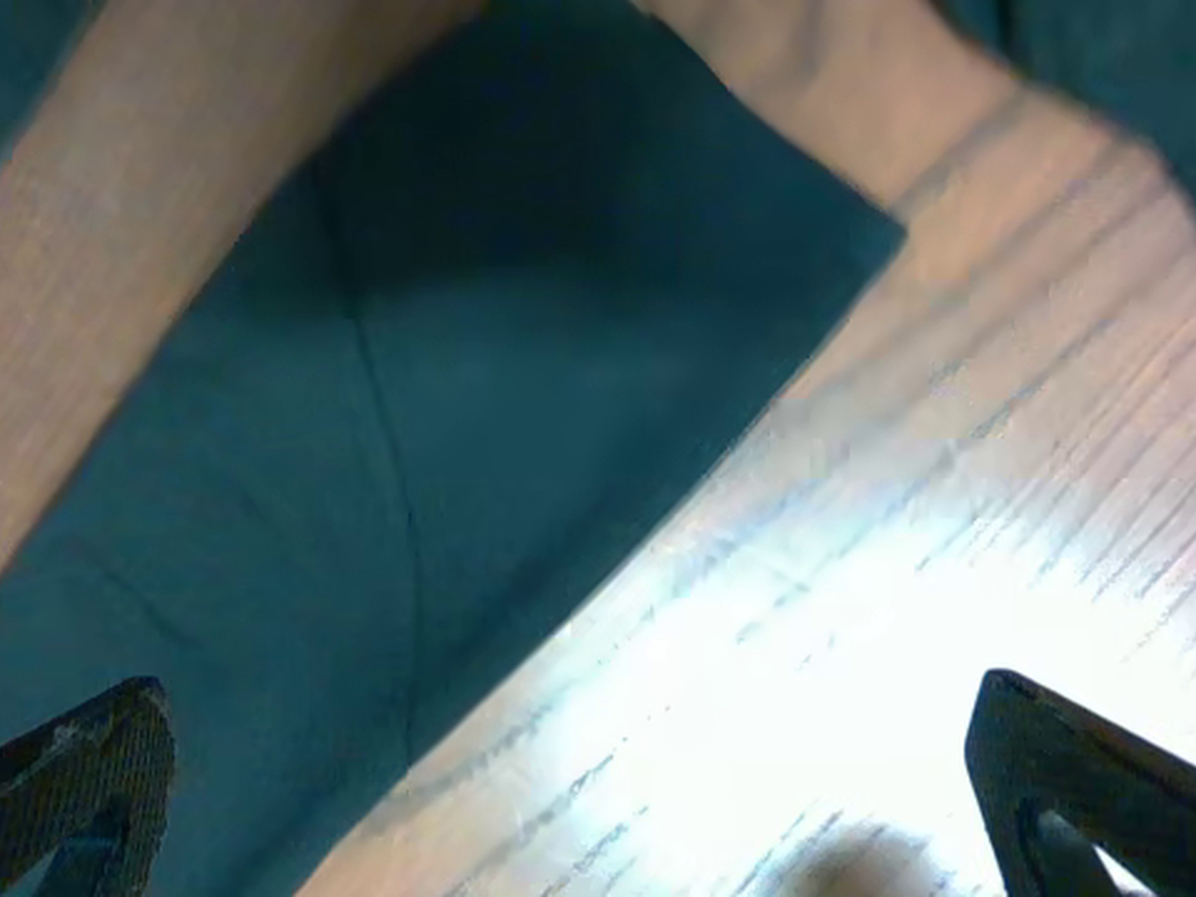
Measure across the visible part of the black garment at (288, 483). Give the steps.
Physical span ≈ 12.7 cm
Edge pixels: (152, 364), (505, 673)
Span in the image = √((505 − 152)² + (673 − 364)²) = 469 px
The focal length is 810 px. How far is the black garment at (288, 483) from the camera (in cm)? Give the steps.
Depth = focal length × physical span ÷ span in the image = 810 × 12.7 ÷ 469 = 21.9 cm
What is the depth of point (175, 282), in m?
0.21
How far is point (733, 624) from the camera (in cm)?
20.6
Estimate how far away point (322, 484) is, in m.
0.22
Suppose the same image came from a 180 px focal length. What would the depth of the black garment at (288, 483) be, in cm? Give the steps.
Depth = focal length × physical span ÷ span in the image = 180 × 12.7 ÷ 469 = 4.9 cm
